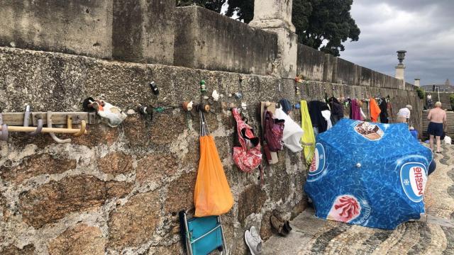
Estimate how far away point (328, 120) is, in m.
5.352
